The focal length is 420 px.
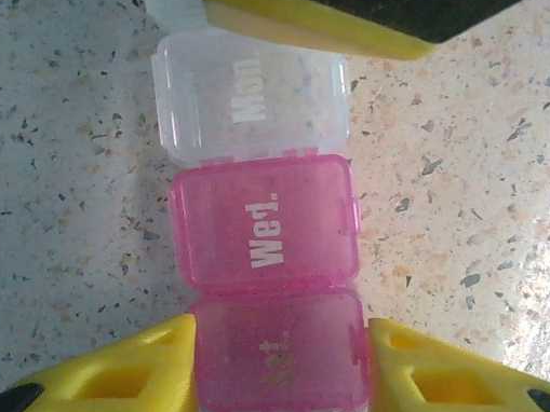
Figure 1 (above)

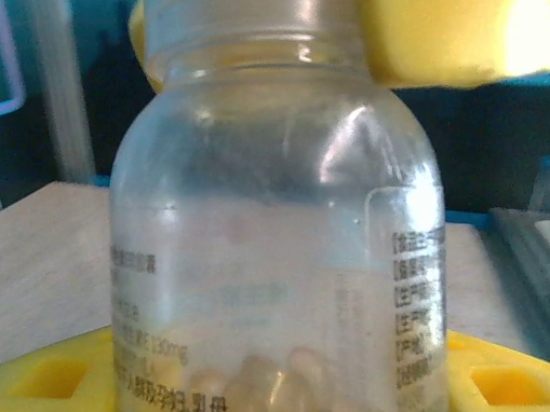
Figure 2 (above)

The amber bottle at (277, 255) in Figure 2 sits 53 mm from the camera.
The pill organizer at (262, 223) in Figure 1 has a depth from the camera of 90 mm.
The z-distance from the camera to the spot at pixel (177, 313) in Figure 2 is 55 mm.
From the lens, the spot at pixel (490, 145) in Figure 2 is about 618 mm away.
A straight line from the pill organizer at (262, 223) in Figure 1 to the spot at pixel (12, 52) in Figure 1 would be 87 mm long.
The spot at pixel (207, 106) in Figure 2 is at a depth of 58 mm.
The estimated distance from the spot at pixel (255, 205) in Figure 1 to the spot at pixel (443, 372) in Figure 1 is 47 mm.
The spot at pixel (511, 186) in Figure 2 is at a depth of 637 mm.
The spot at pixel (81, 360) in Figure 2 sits 72 mm from the camera.
